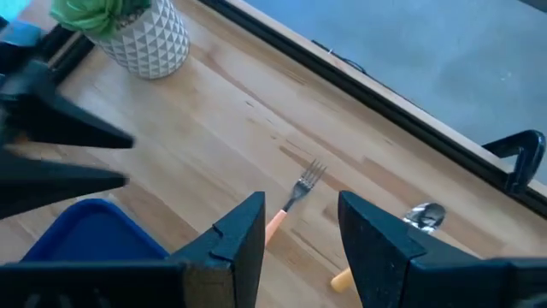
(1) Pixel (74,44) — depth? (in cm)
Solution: 51.2 cm.
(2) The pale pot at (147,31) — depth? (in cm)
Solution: 39.1 cm.
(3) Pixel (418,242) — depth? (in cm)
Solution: 6.6 cm.
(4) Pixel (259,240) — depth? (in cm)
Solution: 8.6 cm.
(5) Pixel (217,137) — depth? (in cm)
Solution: 46.1 cm.
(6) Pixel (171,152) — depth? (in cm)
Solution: 46.3 cm.
